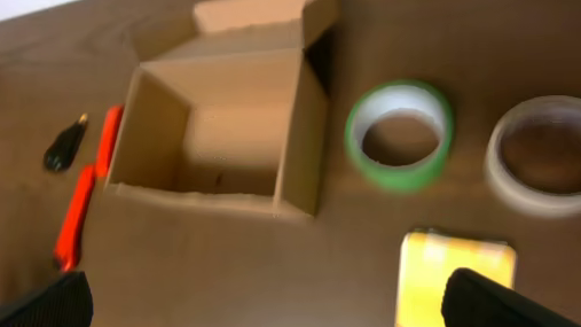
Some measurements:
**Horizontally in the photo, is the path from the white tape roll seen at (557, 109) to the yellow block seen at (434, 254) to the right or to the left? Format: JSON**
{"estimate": "left"}

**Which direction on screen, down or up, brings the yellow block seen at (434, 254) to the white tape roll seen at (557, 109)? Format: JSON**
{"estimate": "up"}

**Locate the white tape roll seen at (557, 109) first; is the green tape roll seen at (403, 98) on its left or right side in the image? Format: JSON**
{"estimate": "left"}

